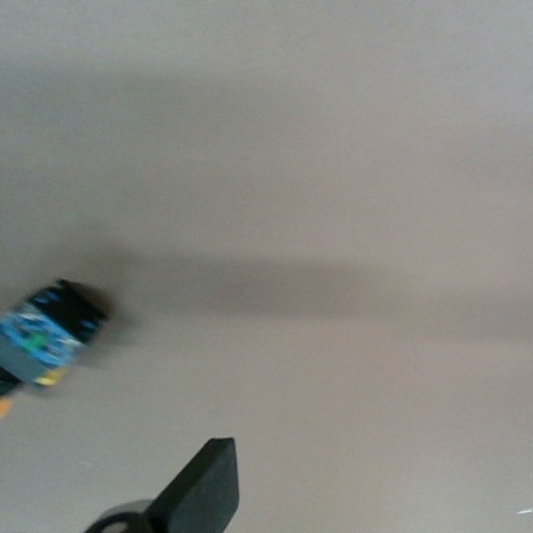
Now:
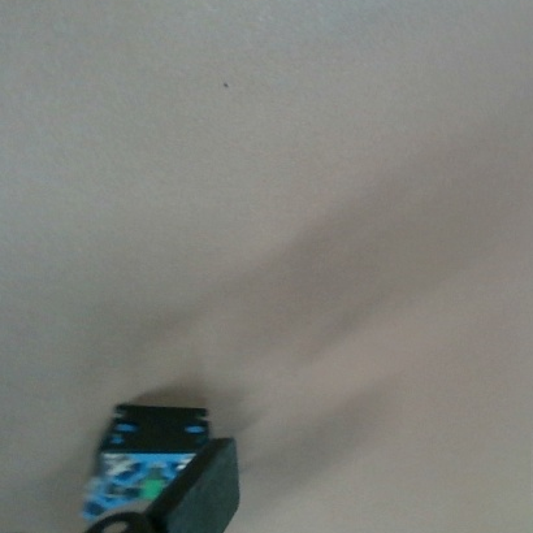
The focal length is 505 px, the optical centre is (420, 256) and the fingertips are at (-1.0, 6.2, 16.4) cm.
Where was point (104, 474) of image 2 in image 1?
[18, 313]
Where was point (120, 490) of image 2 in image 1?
[21, 328]
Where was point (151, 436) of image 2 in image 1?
[61, 312]
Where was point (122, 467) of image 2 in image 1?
[31, 317]
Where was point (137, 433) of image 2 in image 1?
[56, 305]
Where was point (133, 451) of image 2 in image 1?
[44, 313]
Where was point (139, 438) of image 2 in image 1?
[54, 309]
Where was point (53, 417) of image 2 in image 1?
[20, 261]
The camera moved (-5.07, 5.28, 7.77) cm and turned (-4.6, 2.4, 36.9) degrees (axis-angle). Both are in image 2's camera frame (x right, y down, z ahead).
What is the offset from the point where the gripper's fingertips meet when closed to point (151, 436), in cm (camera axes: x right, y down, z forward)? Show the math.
Match in image 1: (61, 312)
Lens distortion: small
Without the rotation = (61, 312) rotated by (4.6, -2.4, -36.9) degrees = (133, 486)
Disparity in y = 486 - 436 = 50 px
Pixels from centre = 486 - 256 = 230 px
Depth = (focal length * move down - pixels from centre * move ahead) / disparity = (505 * 5.28 - 230 * 7.77) / 50 = (2666.4 - 1787.1) / 50 = 879.3 / 50 = 17.6 cm
Right of the camera = (x - centre x) * depth / focal length = (151 - 420) * 17.6 / 505 = -9.4 cm
Down from the camera = (y - centre y) * depth / focal length = (436 - 256) * 17.6 / 505 = 6.3 cm
From the fingertips = (right, down, depth) - fingertips = (-9.4, 6.3, 17.6) - (-1.0, 6.2, 16.4) = (-8.4, 0.1, 1.2) cm
Is that point where the fingertips would close? no
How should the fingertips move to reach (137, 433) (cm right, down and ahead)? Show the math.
Match in image 1: (56, 305)
Lens distortion: small
Without the rotation = (56, 305) rotated by (4.6, -2.4, -36.9) degrees = (125, 484)
Disparity in y = 484 - 433 = 51 px
Pixels from centre = 484 - 256 = 228 px
Depth = (focal length * move down - pixels from centre * move ahead) / disparity = (505 * 5.28 - 228 * 7.77) / 51 = (2666.4 - 1771.56) / 51 = 894.84 / 51 = 17.5 cm
Right of the camera = (x - centre x) * depth / focal length = (137 - 420) * 17.5 / 505 = -9.8 cm
Down from the camera = (y - centre y) * depth / focal length = (433 - 256) * 17.5 / 505 = 6.1 cm
From the fingertips = (right, down, depth) - fingertips = (-9.8, 6.1, 17.5) - (-1.0, 6.2, 16.4) = (-8.8, -0.1, 1.1) cm
Is that point where the fingertips would close? no
